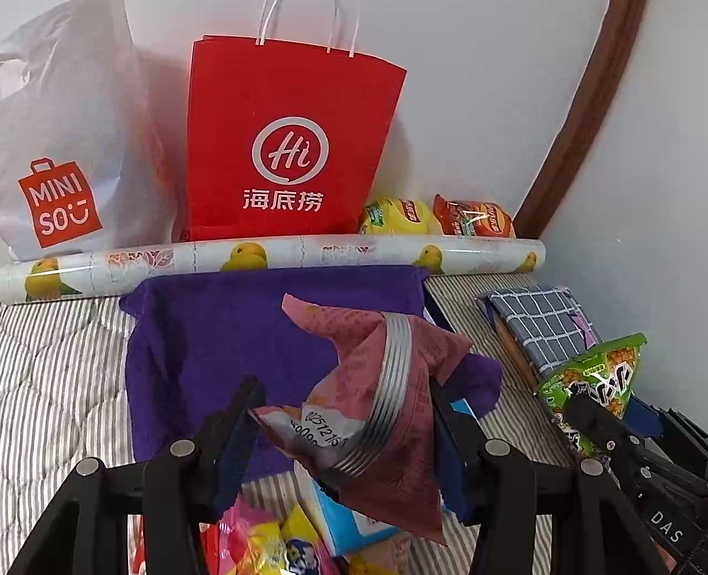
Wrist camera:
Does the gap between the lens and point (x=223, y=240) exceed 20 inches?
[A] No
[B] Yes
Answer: [A]
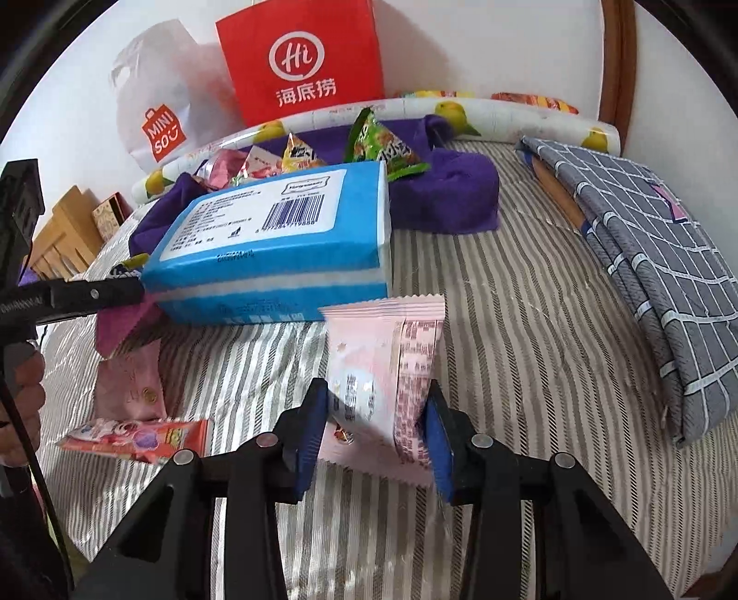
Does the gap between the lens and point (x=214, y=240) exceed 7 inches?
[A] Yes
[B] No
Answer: [B]
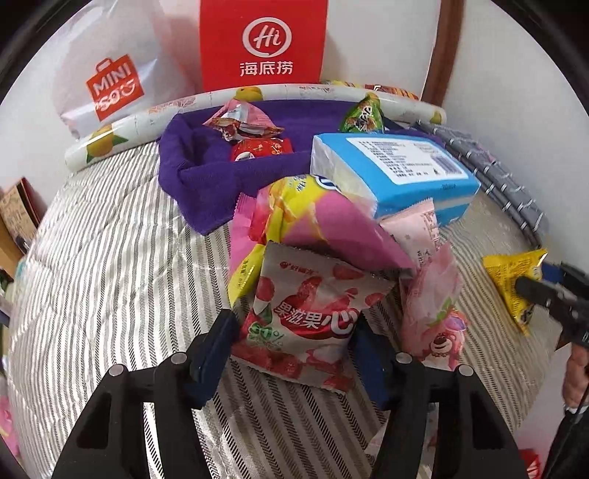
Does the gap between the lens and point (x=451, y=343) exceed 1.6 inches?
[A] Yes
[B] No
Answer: [A]
